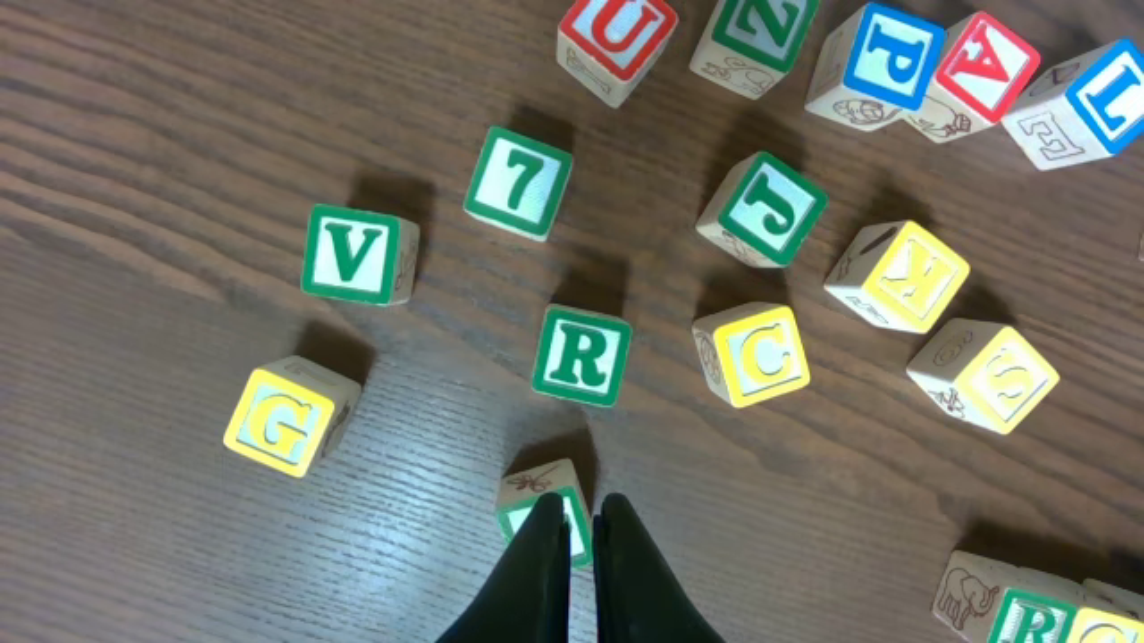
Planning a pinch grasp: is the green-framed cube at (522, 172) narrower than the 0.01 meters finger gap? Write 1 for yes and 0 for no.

0

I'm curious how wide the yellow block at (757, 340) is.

0.030 meters

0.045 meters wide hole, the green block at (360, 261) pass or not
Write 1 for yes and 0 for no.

1

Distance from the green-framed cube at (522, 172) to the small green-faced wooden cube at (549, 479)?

0.111 meters

